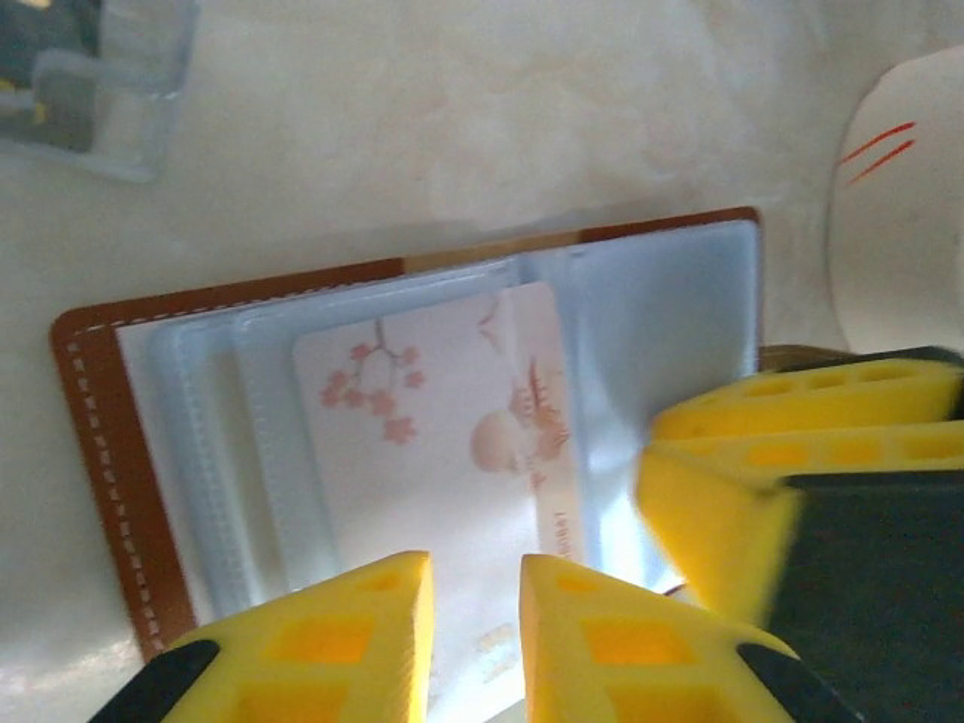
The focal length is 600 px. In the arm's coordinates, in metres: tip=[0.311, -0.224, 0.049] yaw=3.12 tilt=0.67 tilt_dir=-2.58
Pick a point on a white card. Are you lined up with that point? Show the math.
White card: at (422, 437)
Going straight down, the gripper lands at: (408, 533)
Offset right in the image ≈ 0.003 m
Offset up in the image ≈ 0.019 m
Image right, in the arm's axes = (cos(yaw), sin(yaw)) = (cos(3.12), sin(3.12)) = (-1.000, 0.022)
Image up, in the arm's axes = (-sin(yaw), cos(yaw)) = (-0.022, -1.000)
Move = offset right × image right + offset up × image up = 0.003 × (-1.000, 0.022) + 0.019 × (-0.022, -1.000) = (-0.003, -0.019) m
Target = tip + move = (0.311, -0.224) + (-0.003, -0.019) = (0.308, -0.243) m
Distance to move = √((-0.003)² + (-0.019)²) = 0.019 m
Lined up (within 0.02 m)? 0.019 < 0.02, so yes
